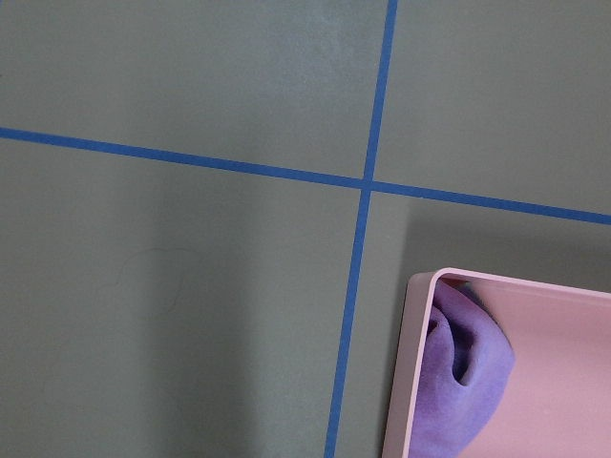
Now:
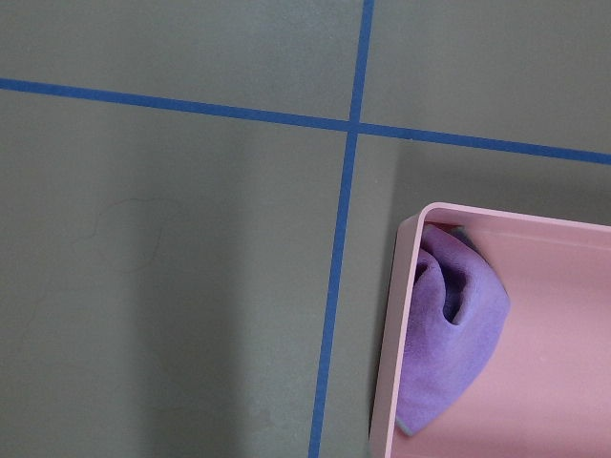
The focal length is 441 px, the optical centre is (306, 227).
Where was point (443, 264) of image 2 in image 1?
[451, 321]
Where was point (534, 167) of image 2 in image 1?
[538, 226]
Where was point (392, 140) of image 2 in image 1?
[404, 198]
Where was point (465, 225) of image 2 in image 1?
[472, 281]
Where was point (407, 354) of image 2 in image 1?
[417, 408]
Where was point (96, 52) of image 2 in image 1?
[127, 110]
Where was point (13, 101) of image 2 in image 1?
[47, 154]
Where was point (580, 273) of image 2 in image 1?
[582, 328]
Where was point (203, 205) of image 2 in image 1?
[223, 256]
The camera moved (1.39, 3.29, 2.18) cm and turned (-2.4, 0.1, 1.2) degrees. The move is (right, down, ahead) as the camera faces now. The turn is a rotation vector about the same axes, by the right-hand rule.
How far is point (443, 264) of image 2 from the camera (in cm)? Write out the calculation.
Same point in image 1: (451, 321)
Lens distortion: small
Corrected for the turn = (451, 321) rotated by (2.4, -0.1, -1.2) degrees = (451, 299)
Parallax in y = 299 − 264 = 35 px
Pixels from centre = 299 − 227 = 72 px
Depth = (focal length × move down − pixels from centre × move ahead) / parallax = (441 × 3.29 − 72 × 2.18) / 35 = (1450.89 − 156.96) / 35 = 1293.93 / 35 = 37.0 cm
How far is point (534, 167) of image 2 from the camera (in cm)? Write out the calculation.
Same point in image 1: (538, 226)
Lens distortion: small
Corrected for the turn = (538, 226) rotated by (2.4, -0.1, -1.2) degrees = (537, 203)
Parallax in y = 203 − 167 = 36 px
Pixels from centre = 203 − 227 = -24 px
Depth = (focal length × move down − pixels from centre × move ahead) / parallax = (441 × 3.29 − (-24) × 2.18) / 36 = (1450.89 − (-52.32)) / 36 = 1503.21 / 36 = 41.8 cm
